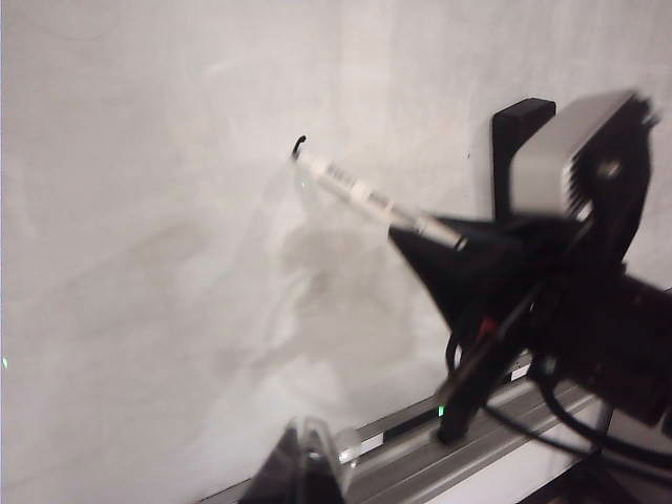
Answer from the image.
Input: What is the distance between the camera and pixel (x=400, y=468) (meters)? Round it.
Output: approximately 0.48 m
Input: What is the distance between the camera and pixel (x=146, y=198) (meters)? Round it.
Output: approximately 0.28 m
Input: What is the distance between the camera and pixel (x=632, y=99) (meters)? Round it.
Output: approximately 0.17 m
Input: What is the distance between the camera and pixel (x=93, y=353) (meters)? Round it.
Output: approximately 0.30 m
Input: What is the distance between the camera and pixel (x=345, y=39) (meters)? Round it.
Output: approximately 0.31 m
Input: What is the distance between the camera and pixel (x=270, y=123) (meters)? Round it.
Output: approximately 0.30 m
